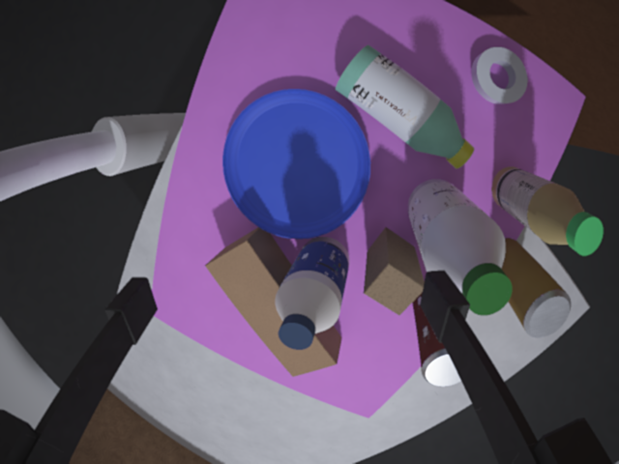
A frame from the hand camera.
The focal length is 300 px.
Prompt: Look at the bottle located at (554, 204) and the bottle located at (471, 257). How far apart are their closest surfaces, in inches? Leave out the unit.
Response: 1.5

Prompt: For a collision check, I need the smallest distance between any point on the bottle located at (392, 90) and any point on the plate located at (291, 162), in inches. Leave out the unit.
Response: 0.5

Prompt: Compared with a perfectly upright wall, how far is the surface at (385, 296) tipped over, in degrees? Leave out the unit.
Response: 90

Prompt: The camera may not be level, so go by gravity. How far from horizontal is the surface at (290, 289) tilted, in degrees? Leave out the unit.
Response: 57

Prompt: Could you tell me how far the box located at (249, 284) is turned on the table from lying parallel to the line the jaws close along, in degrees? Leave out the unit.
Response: 59

